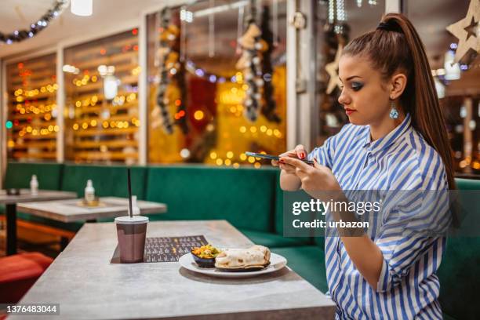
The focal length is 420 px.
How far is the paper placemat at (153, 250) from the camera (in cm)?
139.7
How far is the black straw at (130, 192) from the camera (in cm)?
119.9
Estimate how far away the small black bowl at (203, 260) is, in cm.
109.0
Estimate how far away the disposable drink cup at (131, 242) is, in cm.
117.7
